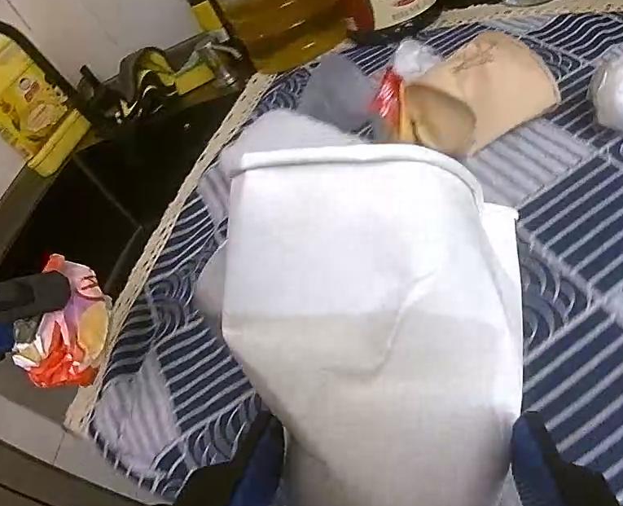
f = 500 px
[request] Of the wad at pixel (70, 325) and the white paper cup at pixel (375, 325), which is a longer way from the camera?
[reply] wad
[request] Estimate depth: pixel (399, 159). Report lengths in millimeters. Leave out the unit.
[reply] 109
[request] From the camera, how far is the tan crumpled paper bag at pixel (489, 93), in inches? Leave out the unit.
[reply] 10.7
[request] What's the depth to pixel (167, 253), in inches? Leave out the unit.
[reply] 15.6
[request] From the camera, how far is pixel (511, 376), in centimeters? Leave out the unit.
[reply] 10.7
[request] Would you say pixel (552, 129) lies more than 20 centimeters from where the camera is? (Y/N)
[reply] Y.
